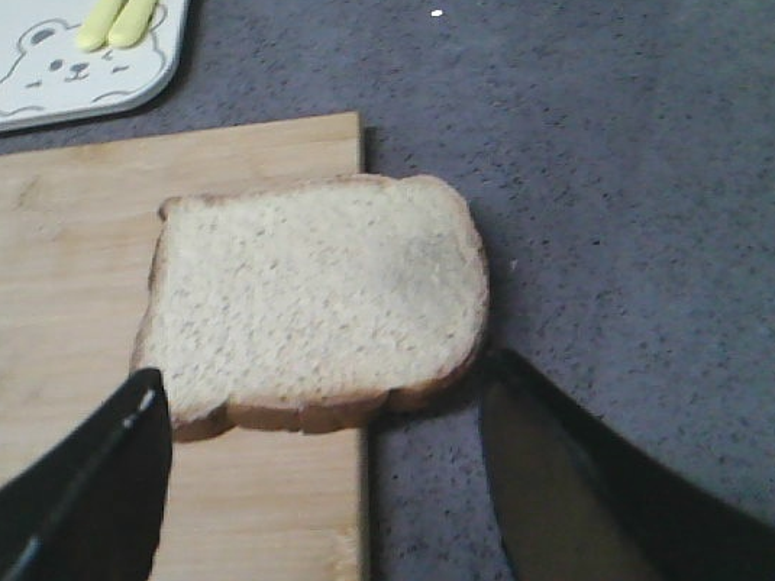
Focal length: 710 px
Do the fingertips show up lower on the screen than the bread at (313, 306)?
yes
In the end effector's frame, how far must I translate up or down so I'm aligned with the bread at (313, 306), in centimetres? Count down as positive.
5.7
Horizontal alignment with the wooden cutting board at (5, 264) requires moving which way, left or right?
left
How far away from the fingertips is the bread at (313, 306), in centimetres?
15.8
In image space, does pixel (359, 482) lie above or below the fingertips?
below
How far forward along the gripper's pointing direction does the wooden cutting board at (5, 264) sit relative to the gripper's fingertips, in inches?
8.4
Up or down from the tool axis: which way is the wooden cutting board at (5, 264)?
down
